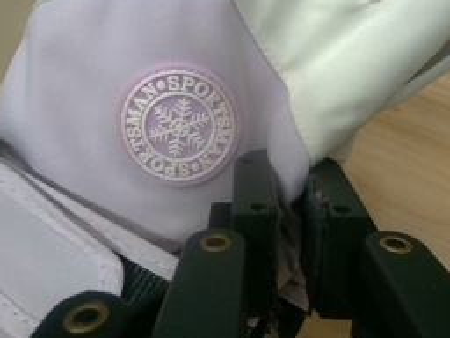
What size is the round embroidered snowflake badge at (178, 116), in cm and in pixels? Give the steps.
Real span: about 2.8 cm
Endpoints: (178, 69), (178, 183)
Span in pixels = 183 - 69 = 114 px
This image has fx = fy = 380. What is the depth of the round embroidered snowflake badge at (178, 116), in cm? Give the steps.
Depth = focal length * real span / span in pixels = 380 * 2.8 / 114 = 9.3 cm
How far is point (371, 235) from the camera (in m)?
0.074
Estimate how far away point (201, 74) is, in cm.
8.8
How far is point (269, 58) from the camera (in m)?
0.093
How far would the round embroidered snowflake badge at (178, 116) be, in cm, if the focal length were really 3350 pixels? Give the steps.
Depth = focal length * real span / span in pixels = 3350 * 2.8 / 114 = 82.3 cm
